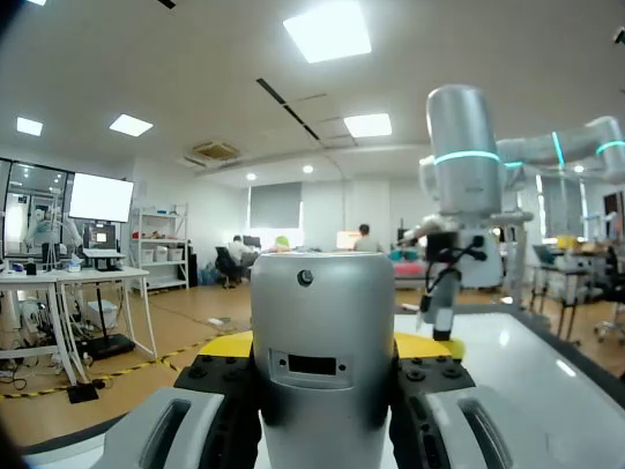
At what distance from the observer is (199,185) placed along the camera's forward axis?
16.586ft

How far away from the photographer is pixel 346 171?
16.154ft

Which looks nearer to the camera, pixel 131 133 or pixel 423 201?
pixel 131 133

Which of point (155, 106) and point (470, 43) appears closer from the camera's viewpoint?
point (470, 43)

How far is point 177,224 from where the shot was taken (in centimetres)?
463.8

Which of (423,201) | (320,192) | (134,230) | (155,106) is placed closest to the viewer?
(155,106)

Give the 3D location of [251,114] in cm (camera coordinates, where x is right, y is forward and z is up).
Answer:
(-82.9, 288.5, 156.5)

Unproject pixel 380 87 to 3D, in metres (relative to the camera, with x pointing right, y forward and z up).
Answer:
(0.724, 2.257, 1.618)

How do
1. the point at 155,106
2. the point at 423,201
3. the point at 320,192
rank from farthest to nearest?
the point at 320,192, the point at 423,201, the point at 155,106

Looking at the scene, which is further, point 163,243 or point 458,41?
point 163,243

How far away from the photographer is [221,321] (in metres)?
2.704

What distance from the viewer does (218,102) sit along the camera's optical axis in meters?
2.504

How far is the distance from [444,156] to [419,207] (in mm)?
4881

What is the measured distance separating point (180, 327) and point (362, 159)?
3.937 m

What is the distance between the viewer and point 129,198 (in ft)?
5.550

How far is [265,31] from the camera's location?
147.1 cm

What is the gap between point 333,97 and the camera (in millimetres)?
2535

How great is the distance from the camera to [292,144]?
396.8 centimetres

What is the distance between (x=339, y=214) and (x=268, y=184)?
1792mm

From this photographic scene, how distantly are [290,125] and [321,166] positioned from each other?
160.2 cm

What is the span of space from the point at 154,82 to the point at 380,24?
7.663 feet

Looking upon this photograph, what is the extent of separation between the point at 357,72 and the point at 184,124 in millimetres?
2460

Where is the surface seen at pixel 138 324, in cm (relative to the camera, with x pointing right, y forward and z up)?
(-203.2, 216.2, -103.5)
